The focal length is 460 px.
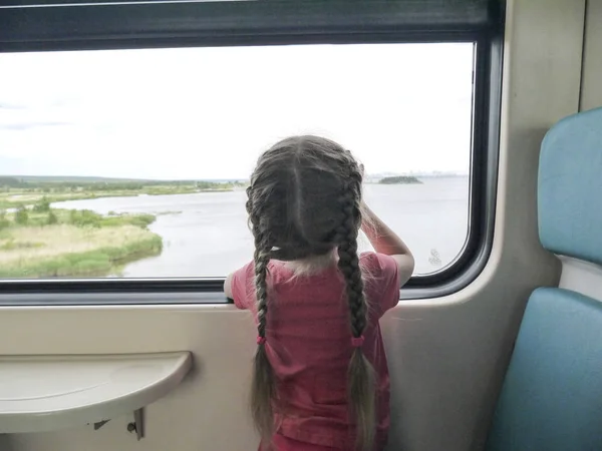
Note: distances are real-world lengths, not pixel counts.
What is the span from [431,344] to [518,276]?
296mm

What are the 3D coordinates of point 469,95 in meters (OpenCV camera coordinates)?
(0.50, -0.38, 1.37)

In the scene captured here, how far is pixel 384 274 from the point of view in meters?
1.08

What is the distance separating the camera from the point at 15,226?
1.52 meters

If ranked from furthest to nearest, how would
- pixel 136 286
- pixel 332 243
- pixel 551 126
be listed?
pixel 136 286 → pixel 551 126 → pixel 332 243

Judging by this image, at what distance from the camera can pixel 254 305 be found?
111 centimetres

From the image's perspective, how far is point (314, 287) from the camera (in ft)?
3.36

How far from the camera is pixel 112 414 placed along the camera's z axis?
110cm

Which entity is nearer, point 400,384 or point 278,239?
point 278,239

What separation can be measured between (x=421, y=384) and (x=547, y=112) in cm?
80

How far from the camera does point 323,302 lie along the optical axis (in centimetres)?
102

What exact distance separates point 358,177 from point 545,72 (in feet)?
2.01

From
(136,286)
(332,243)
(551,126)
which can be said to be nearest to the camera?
(332,243)

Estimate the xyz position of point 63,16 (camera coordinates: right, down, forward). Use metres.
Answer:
(-0.66, -0.59, 1.29)

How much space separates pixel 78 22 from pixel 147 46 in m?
0.19

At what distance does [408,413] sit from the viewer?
131cm

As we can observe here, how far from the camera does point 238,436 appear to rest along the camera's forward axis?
4.40 ft

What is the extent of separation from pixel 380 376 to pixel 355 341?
263 mm

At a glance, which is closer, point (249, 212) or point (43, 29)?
point (249, 212)

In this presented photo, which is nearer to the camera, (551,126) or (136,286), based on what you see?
(551,126)

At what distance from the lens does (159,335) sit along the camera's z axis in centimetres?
131

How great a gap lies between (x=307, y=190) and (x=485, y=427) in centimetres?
90

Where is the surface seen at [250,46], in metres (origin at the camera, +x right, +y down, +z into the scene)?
(-0.15, -0.52, 1.34)
